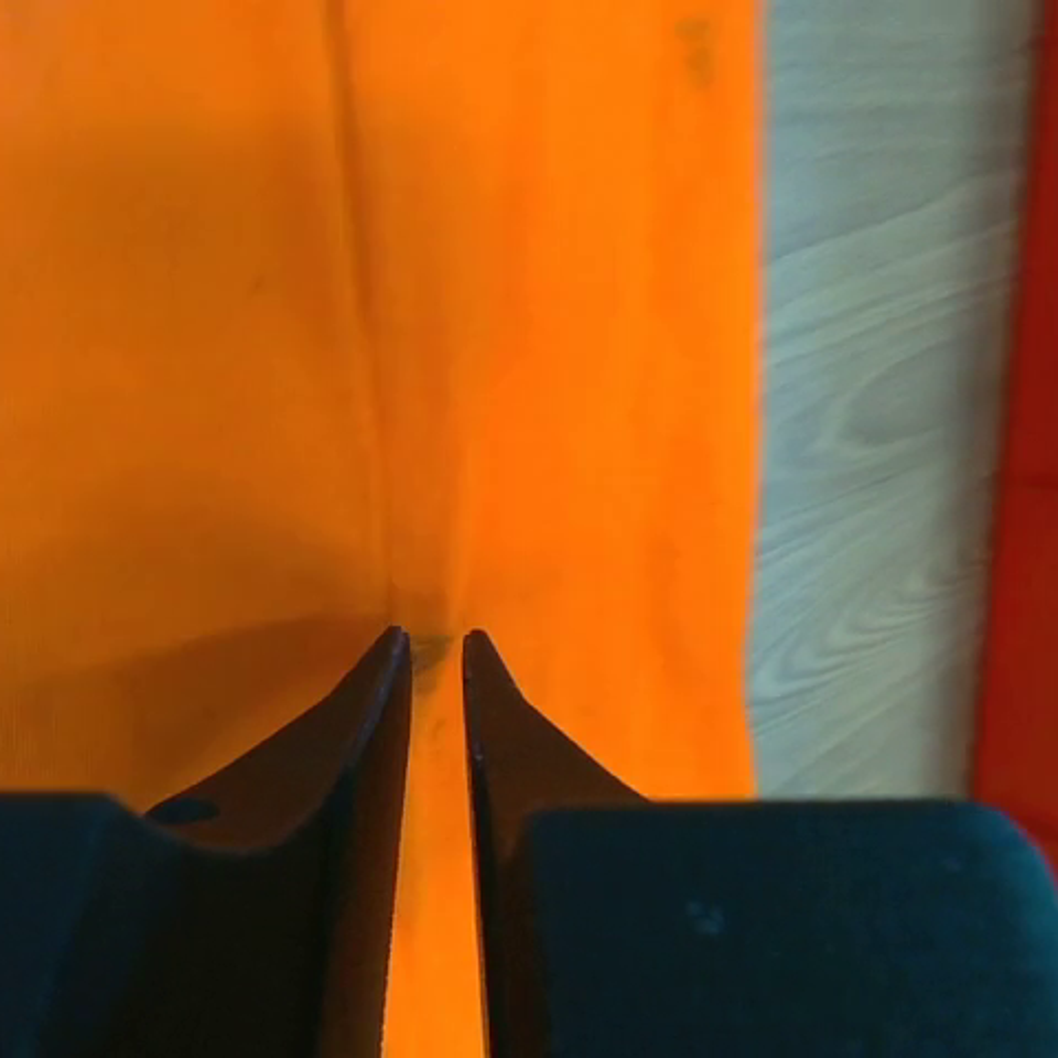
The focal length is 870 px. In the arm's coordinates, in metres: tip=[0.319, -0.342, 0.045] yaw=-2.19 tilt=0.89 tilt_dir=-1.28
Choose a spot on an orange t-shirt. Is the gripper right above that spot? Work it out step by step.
Orange t-shirt: at (89, 331)
Going straight down, the gripper lands at: (372, 620)
Gap right in the image ≈ -0.046 m
Gap up in the image ≈ 0.053 m
Image right, in the arm's axes = (cos(yaw), sin(yaw)) = (cos(-2.19), sin(-2.19)) = (-0.580, -0.814)
Image up, in the arm's axes = (-sin(yaw), cos(yaw)) = (0.814, -0.580)
Move = gap right * image right + gap up * image up = -0.046 * (-0.580, -0.814) + 0.053 * (0.814, -0.580) = (0.070, 0.007) m
Target = tip + move = (0.319, -0.342) + (0.070, 0.007) = (0.389, -0.335) m
Length of the move = sqrt(0.070^2 + 0.007^2) = 0.070 m
Lined up (within 0.02 m)? 0.070 >= 0.02, so no
